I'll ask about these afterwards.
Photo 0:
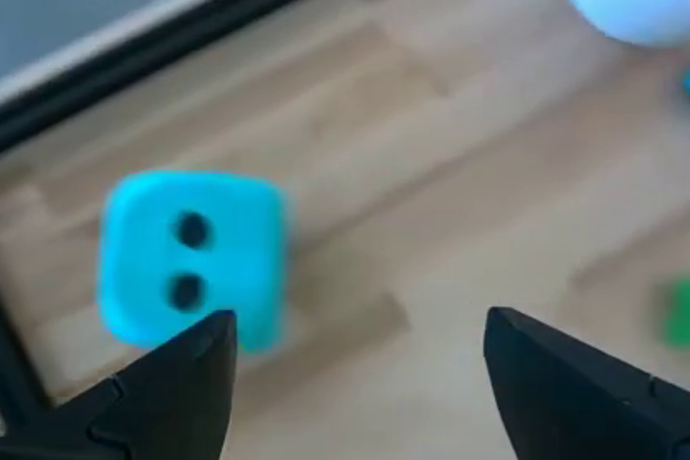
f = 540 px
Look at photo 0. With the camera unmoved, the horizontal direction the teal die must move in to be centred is right.
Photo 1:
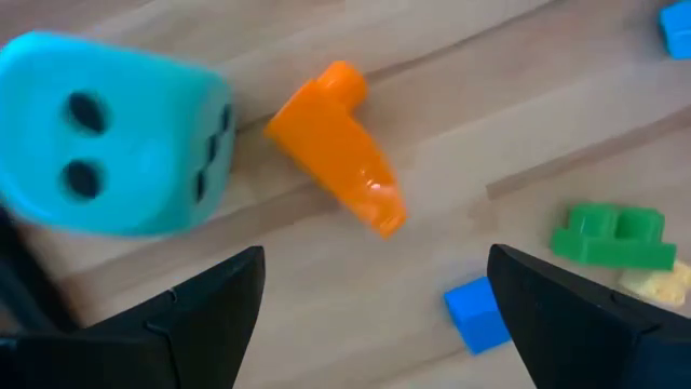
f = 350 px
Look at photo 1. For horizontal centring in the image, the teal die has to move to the right.
